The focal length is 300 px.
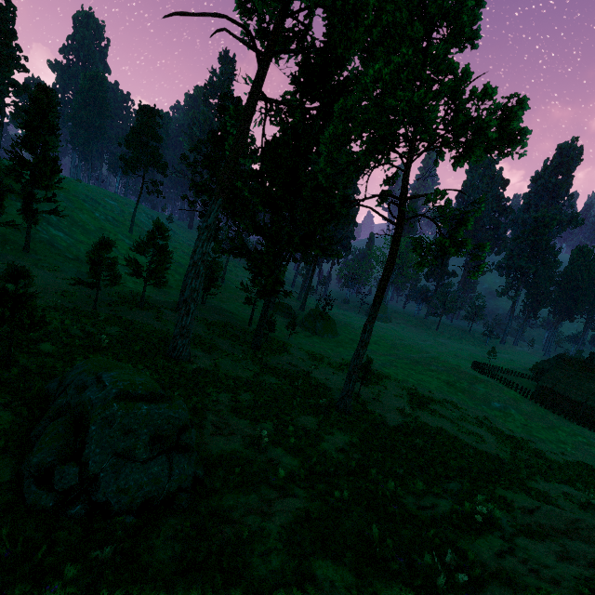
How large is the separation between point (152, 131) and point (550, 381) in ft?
265

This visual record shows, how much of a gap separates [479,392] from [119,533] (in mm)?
42415

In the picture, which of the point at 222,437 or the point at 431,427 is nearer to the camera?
the point at 222,437

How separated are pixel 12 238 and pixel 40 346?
29362 millimetres

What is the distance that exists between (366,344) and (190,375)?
11.3m

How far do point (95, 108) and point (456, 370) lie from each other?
104947mm

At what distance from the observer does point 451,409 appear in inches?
1203

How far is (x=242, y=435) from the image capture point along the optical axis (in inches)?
475

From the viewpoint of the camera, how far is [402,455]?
50.9 feet

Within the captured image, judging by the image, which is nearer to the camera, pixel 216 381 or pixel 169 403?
pixel 169 403

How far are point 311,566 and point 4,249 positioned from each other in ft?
132

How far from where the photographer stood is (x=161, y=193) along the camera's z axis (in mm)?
60750

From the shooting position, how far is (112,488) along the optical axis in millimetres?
6504

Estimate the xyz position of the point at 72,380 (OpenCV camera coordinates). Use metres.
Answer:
(-6.82, 2.53, 9.04)

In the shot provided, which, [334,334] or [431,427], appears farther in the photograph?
[334,334]

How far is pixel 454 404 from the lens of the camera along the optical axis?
3238 cm

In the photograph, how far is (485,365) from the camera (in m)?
59.6

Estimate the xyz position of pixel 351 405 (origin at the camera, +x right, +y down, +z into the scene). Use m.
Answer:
(4.08, 8.13, 22.33)

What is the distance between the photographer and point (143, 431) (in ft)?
23.9

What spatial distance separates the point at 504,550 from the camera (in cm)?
831

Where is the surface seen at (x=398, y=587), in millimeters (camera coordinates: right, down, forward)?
(1989, 5711, 5867)

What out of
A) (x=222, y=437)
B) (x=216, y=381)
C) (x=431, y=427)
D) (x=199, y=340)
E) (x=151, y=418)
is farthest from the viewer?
(x=199, y=340)

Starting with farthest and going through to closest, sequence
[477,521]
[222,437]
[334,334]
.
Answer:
1. [334,334]
2. [222,437]
3. [477,521]
